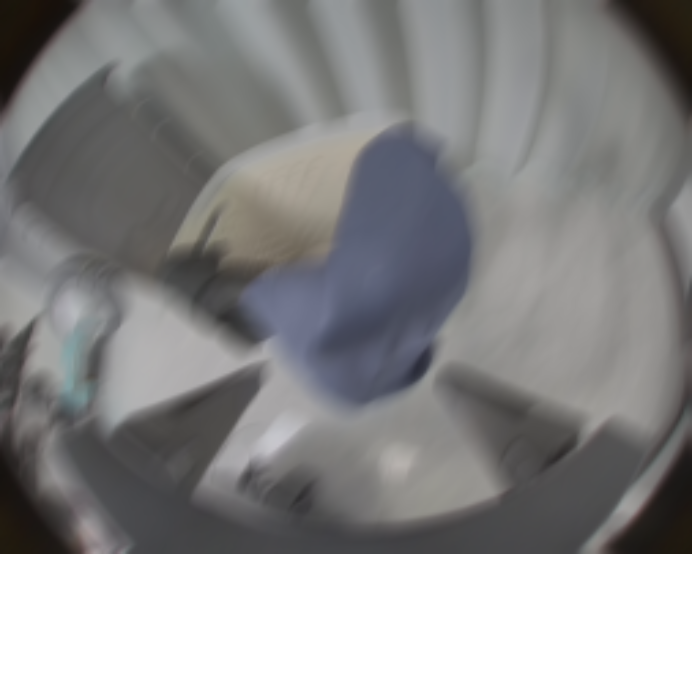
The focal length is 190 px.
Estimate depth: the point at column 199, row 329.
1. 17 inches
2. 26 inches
2.
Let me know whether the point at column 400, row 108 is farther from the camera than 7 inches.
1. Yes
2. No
1.
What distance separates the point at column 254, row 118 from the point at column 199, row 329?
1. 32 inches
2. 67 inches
1.
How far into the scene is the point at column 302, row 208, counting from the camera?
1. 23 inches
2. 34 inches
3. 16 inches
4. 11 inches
3.
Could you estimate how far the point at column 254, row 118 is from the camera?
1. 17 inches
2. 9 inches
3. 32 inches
1.
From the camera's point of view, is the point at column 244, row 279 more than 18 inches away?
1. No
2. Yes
1.
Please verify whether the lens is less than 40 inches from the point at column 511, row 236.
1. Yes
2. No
1.
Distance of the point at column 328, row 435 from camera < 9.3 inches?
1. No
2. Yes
1.
